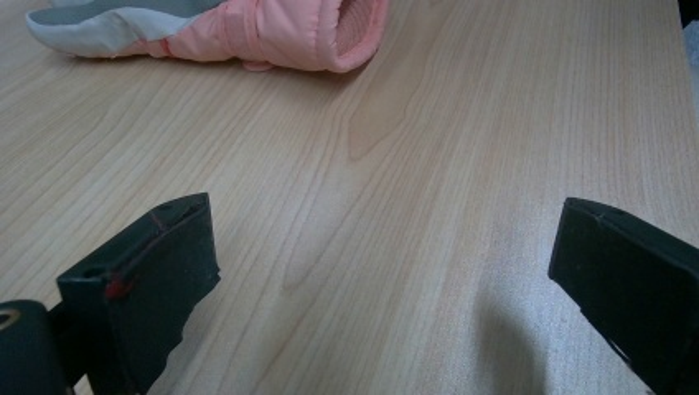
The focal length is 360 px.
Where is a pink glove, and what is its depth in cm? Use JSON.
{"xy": [304, 35], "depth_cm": 15.0}
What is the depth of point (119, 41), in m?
0.188
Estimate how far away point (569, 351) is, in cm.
9.9
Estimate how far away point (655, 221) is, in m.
0.121
